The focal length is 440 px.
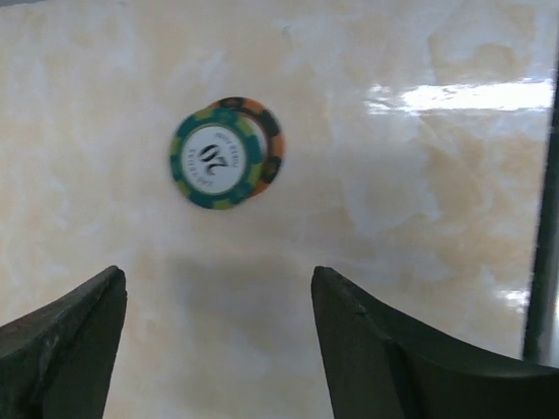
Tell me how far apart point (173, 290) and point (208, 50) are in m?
0.10

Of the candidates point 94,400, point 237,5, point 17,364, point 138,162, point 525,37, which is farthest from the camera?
point 138,162

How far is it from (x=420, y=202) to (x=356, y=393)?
7.8 cm

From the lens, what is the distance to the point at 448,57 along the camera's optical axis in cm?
15.0

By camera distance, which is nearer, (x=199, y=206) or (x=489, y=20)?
(x=489, y=20)

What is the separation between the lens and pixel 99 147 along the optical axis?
0.630 feet

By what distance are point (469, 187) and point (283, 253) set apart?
6.9 centimetres

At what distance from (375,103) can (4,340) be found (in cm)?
13.2

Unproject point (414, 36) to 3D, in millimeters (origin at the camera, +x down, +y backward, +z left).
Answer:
(-58, -152, -45)

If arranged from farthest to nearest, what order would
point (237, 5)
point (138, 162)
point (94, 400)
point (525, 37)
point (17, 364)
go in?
point (138, 162)
point (237, 5)
point (525, 37)
point (94, 400)
point (17, 364)

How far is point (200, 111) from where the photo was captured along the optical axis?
0.17 m

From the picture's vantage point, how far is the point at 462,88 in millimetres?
150

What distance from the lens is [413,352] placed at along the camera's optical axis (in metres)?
0.08

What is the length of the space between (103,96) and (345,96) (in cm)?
10.6

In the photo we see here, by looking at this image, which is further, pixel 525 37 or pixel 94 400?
pixel 525 37

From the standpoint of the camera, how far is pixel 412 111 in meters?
0.15

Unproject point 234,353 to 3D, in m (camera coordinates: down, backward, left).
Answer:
(0.061, -0.185, 0.019)

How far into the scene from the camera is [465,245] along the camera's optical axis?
0.510 ft

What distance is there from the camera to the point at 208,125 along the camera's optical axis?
169mm

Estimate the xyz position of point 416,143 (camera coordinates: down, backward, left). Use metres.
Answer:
(-0.023, -0.156, -0.046)

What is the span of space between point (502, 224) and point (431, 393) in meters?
0.10

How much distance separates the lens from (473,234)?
0.15m

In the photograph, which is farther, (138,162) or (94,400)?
(138,162)
